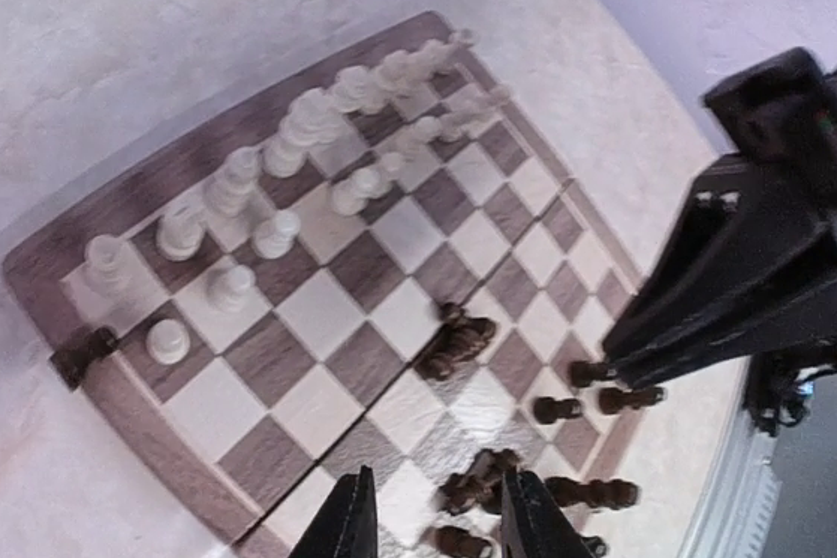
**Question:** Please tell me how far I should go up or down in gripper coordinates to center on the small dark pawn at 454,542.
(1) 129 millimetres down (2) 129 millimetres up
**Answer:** (1) 129 millimetres down

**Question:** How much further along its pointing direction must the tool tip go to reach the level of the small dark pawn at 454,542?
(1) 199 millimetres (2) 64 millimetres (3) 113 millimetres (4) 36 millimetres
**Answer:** (2) 64 millimetres

